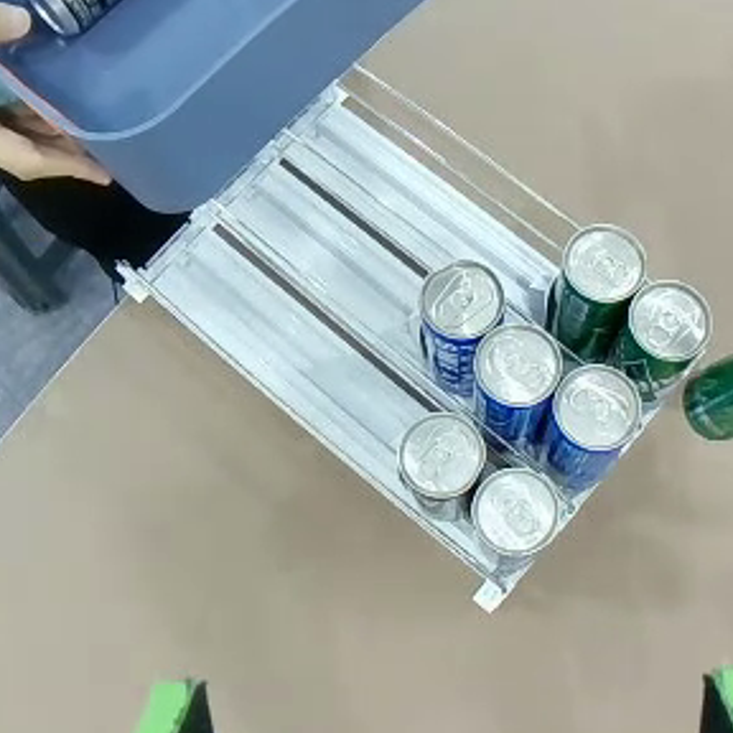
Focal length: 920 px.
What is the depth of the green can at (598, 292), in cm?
54.9
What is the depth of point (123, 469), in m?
0.663
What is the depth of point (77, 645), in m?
0.631
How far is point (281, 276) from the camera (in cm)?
69.6
